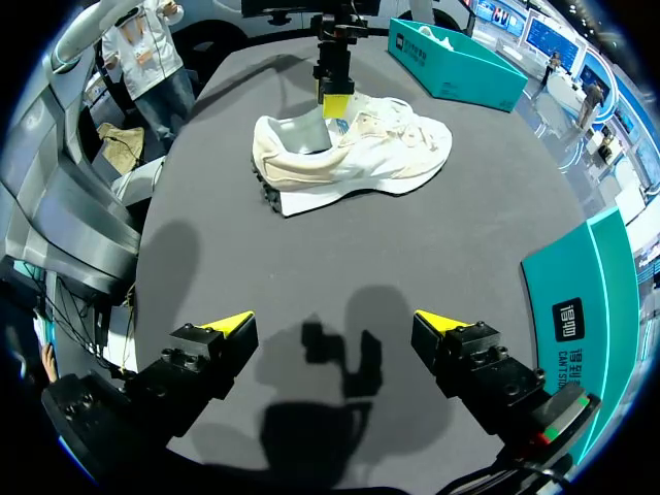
- camera range to the spot at pixel <314, 179>: 25.0cm
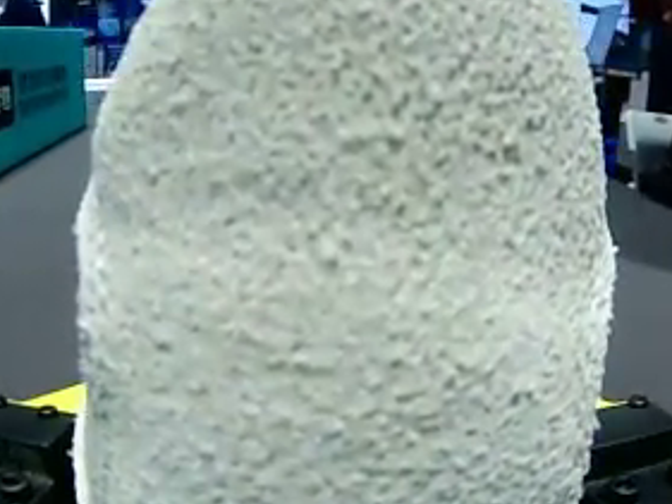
- camera range to the spot at pixel <630, 144>: 154.8cm
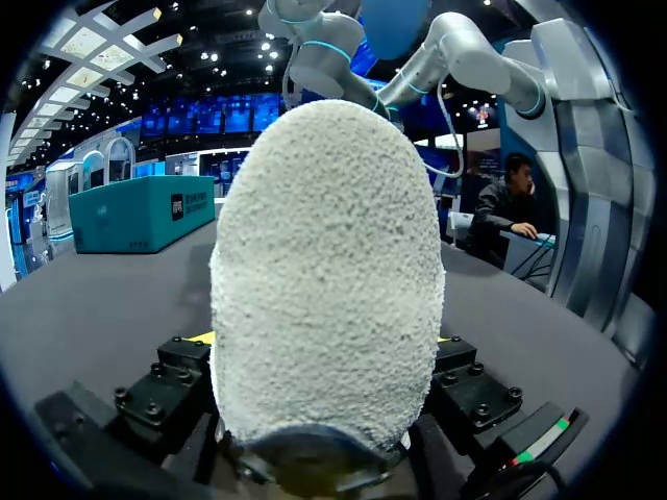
- camera range to the spot at pixel <195, 344>: 6.9cm
